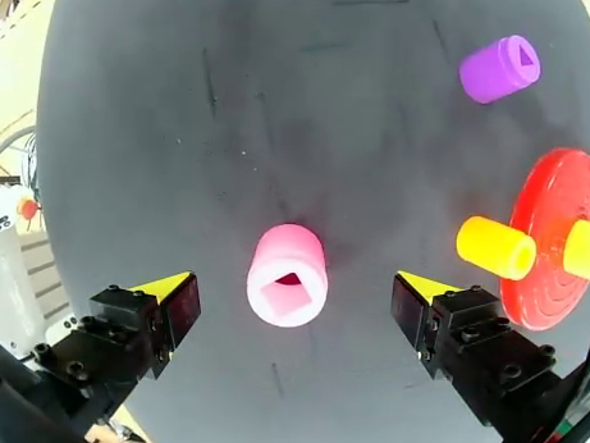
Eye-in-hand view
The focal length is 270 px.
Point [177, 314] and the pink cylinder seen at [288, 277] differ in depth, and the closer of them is point [177, 314].
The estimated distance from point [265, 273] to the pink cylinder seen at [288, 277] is 1.0 centimetres.
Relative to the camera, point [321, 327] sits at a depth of 17.5 centimetres.
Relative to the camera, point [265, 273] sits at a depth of 11.1 centimetres.
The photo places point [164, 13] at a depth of 13.2 centimetres.
